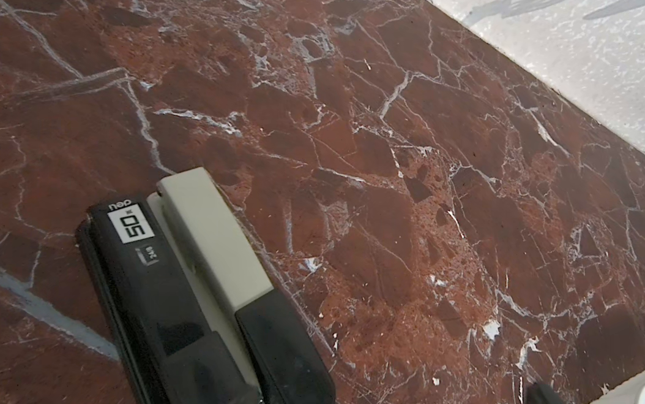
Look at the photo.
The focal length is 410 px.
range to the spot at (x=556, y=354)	37.1 cm
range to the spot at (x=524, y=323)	36.6 cm
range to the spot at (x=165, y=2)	32.3 cm
